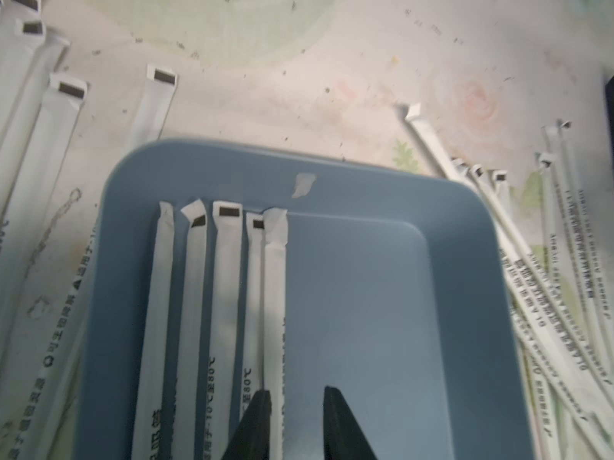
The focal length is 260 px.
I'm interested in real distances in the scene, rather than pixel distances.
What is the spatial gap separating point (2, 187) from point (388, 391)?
0.666ft

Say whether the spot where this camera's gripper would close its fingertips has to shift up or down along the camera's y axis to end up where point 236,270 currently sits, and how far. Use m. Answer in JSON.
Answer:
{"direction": "up", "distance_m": 0.038}

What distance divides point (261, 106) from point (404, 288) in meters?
0.14

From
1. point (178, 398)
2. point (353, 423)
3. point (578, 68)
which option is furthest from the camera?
point (578, 68)

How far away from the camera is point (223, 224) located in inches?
4.88

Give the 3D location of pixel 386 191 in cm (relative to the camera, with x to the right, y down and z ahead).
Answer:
(4.1, -1.8, 13.8)

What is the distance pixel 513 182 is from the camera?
22.2cm

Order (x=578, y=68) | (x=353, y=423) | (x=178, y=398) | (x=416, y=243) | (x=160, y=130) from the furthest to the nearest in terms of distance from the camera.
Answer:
(x=578, y=68) → (x=416, y=243) → (x=160, y=130) → (x=178, y=398) → (x=353, y=423)

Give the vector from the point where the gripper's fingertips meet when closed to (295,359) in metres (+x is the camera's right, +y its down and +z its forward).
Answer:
(-0.002, 0.005, 0.035)

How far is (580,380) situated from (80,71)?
1.151ft

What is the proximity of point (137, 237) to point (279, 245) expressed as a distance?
63mm

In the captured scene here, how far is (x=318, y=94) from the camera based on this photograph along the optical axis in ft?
0.57

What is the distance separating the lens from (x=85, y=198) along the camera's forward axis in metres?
0.11

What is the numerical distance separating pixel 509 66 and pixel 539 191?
115 mm

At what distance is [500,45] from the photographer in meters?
0.26

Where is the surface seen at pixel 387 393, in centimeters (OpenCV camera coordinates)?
(4.4, 8.5, 14.0)

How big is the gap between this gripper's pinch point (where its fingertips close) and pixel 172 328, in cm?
5.9

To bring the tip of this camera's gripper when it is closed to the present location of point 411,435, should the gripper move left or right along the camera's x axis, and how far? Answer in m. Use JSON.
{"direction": "right", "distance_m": 0.062}

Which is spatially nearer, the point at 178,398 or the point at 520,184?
the point at 178,398

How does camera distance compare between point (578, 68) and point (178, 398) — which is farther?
point (578, 68)

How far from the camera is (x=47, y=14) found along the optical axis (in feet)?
0.41

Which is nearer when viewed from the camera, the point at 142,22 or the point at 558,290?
the point at 142,22

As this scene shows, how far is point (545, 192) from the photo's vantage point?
234mm

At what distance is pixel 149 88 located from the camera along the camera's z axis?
135 millimetres

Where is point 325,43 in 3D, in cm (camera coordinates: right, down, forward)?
(1.2, -11.9, 18.5)

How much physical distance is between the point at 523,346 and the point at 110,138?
27.3cm

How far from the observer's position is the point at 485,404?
13.3 cm
